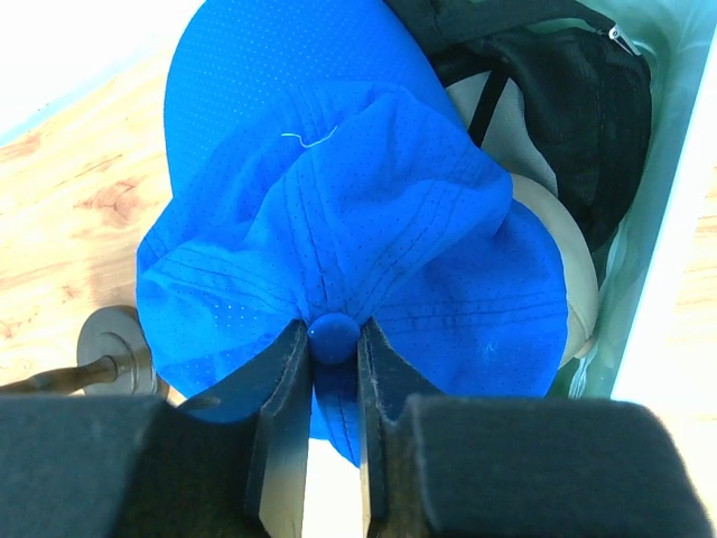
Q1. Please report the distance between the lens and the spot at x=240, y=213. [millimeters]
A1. 177

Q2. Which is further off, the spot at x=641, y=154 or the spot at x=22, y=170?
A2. spot at x=22, y=170

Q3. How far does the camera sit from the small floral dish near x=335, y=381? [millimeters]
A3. No small floral dish in view.

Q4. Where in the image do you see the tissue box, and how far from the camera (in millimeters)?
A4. Not in frame.

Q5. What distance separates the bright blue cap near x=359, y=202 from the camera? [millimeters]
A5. 151

